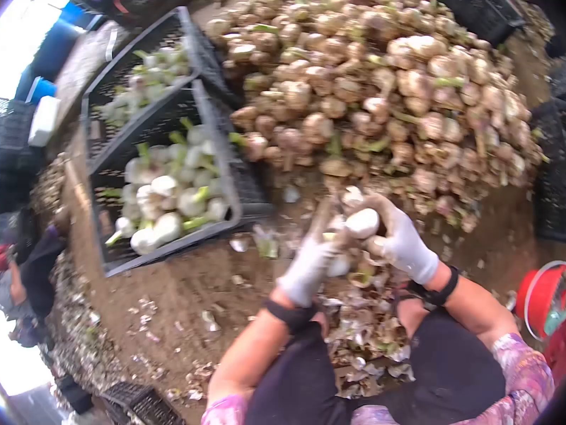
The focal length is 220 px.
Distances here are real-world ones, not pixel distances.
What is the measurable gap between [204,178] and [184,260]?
0.271 meters

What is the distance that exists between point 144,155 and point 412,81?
1.853ft

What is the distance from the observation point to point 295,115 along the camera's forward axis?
1.324 ft

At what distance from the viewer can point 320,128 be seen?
0.380 meters

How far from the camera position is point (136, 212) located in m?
0.485

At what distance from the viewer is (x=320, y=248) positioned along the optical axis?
0.285 meters

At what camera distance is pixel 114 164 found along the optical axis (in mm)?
438

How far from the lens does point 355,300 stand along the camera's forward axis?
46.5 cm

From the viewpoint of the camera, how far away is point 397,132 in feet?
1.156

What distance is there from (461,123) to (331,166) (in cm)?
29.1

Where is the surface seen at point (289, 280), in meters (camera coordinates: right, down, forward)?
(0.009, 0.093, 0.288)

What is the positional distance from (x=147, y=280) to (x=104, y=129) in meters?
0.551

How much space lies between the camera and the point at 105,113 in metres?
0.465

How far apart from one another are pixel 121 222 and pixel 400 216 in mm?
613

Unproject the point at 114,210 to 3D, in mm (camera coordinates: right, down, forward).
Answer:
(-468, -4, 472)

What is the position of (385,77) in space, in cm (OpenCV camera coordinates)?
(18.9, -24.3, 30.7)

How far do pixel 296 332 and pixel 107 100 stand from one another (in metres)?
0.828

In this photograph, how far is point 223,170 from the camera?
0.314 metres
